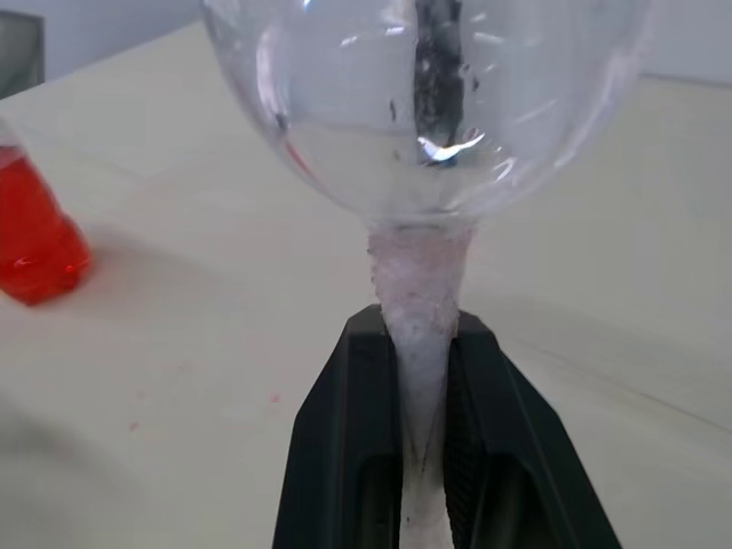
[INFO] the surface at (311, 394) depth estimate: 6.6 cm
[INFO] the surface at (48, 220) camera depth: 29.7 cm
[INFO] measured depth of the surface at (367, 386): 6.5 cm
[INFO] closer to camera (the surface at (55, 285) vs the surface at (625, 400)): the surface at (625, 400)
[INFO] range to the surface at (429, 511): 7.5 cm
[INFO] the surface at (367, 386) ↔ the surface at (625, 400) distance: 21.6 cm
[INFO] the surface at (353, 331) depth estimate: 7.6 cm
